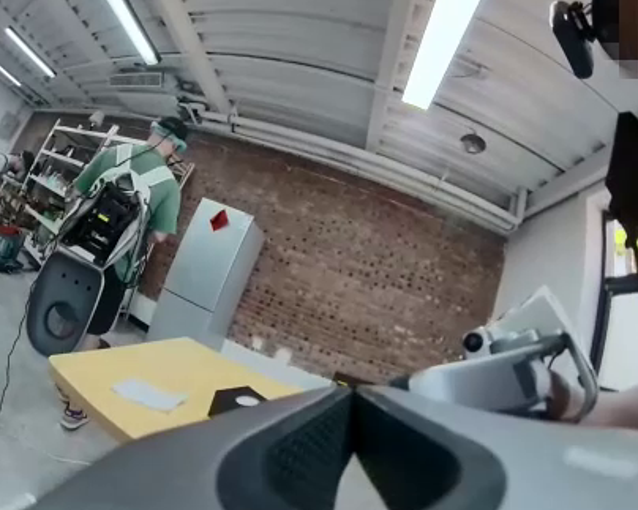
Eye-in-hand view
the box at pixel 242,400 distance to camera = 0.49 m
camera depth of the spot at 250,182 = 2.67 m
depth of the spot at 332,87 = 1.99 m
